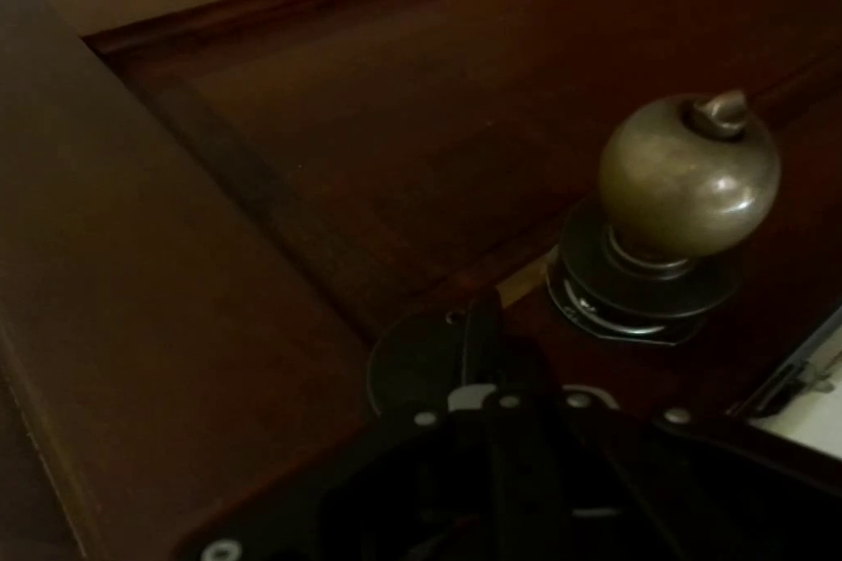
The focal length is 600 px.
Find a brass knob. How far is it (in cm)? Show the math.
Location: (691, 165)
Opposite edges: (663, 99), (714, 253)
Span in the image = √((714 − 663)² + (253 − 99)²) = 162 px
Actual span ≈ 5.0 cm
Depth = focal length × actual span ÷ span in the image = 600 × 5.0 ÷ 162 = 18.5 cm
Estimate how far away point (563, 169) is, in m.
0.312
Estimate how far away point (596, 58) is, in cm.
39.3
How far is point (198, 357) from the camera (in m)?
0.208
